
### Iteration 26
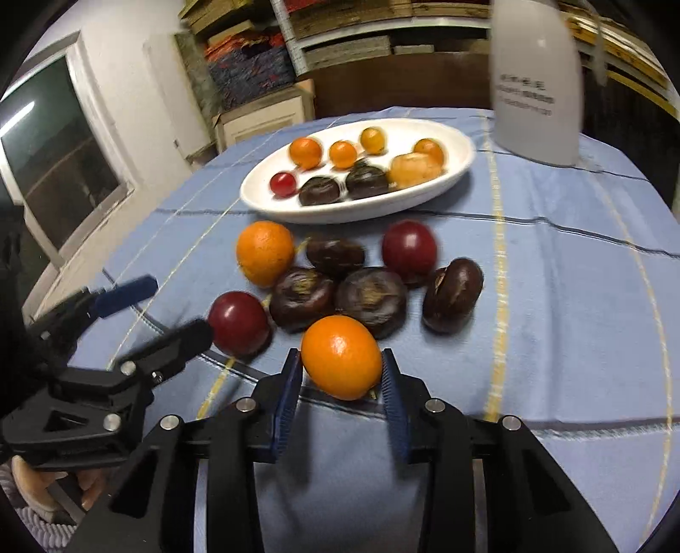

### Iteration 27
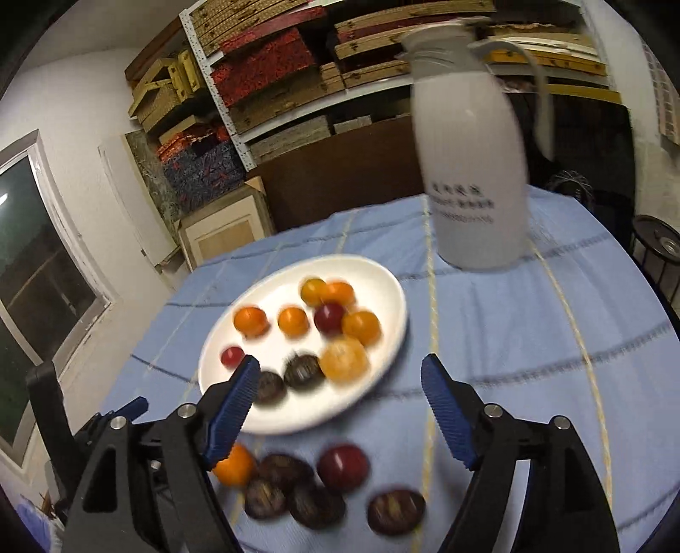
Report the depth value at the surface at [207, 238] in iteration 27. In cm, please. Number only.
127.2

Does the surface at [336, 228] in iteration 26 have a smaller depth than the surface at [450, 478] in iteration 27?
no

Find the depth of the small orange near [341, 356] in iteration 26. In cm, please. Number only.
10.2

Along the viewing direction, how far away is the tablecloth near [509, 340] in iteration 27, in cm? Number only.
21.0

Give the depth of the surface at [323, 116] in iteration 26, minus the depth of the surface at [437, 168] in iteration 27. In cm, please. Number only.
76.1

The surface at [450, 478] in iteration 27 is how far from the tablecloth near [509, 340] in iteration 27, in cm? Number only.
13.9

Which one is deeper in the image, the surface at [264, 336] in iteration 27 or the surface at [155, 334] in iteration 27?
surface at [155, 334] in iteration 27

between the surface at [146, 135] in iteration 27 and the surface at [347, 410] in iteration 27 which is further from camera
surface at [146, 135] in iteration 27

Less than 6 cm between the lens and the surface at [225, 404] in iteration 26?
no

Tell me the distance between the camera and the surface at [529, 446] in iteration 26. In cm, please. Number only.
4.9

